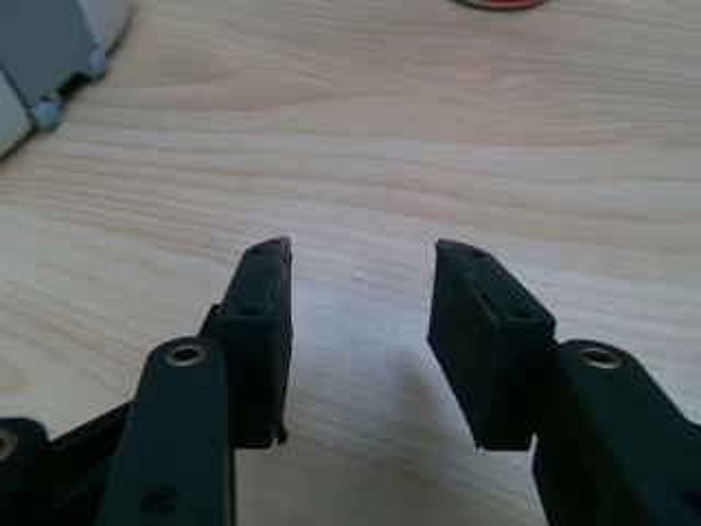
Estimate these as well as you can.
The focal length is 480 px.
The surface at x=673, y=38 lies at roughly 196 mm from the camera.
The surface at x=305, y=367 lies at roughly 119 mm from the camera.
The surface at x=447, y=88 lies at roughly 177 mm from the camera.
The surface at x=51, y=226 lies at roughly 139 mm from the camera.
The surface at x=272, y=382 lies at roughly 77 mm from the camera.
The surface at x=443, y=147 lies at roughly 160 mm from the camera.
